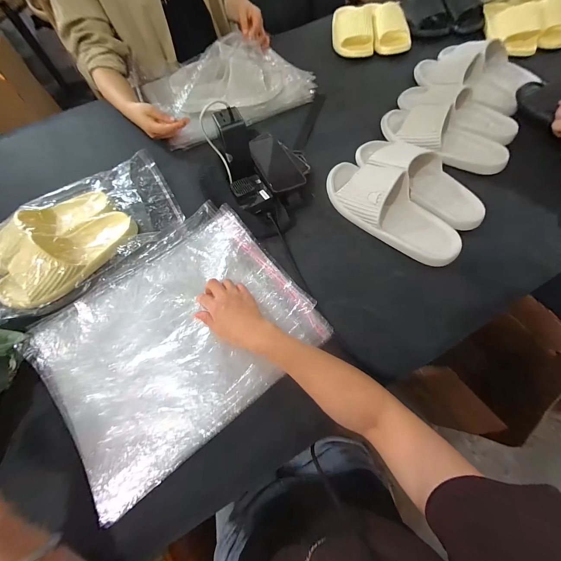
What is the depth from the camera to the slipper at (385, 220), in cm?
46.0
